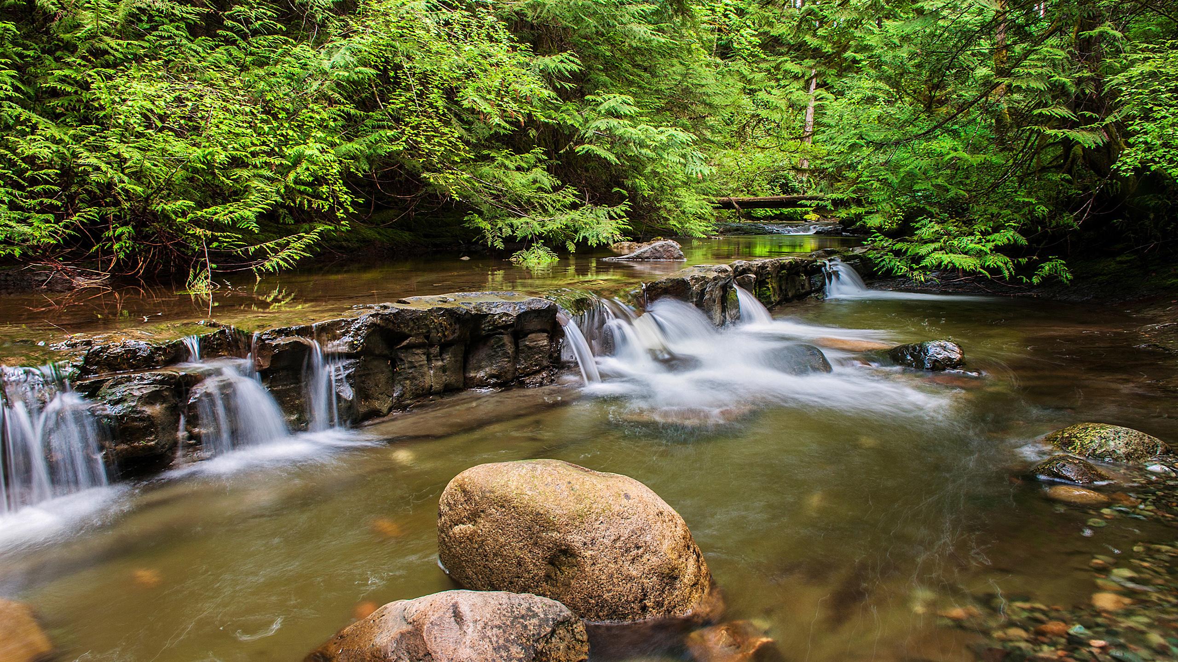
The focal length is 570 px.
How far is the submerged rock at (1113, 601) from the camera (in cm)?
281.1
